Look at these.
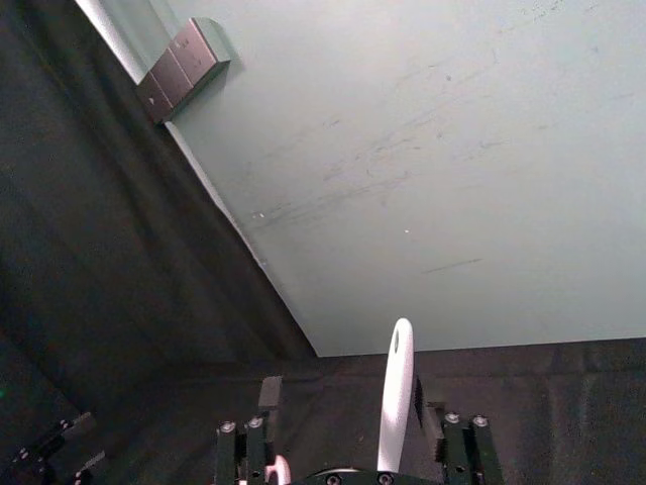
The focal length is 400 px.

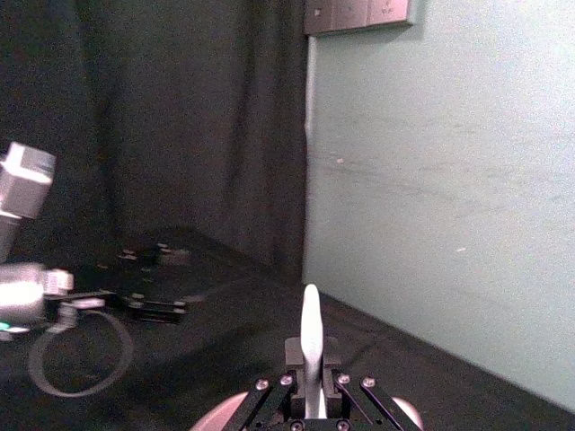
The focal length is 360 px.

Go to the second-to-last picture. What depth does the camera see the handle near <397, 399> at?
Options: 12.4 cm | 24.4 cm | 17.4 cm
17.4 cm
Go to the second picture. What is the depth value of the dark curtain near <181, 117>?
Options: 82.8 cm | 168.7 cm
82.8 cm
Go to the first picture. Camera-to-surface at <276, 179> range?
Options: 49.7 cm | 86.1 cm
86.1 cm
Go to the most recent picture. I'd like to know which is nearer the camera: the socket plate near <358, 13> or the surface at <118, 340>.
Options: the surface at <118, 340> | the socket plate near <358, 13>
the surface at <118, 340>
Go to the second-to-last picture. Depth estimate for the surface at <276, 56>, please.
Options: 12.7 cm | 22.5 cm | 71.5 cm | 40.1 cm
71.5 cm
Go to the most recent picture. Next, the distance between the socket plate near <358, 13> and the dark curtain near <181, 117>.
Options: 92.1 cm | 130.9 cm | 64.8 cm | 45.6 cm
45.6 cm
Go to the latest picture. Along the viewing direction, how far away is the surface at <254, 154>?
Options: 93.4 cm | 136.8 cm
93.4 cm
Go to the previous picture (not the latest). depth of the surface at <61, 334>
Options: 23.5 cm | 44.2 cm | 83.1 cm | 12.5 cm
83.1 cm
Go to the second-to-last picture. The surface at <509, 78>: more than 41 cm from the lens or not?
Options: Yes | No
Yes
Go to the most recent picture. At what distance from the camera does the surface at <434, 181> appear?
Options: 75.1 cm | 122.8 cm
75.1 cm
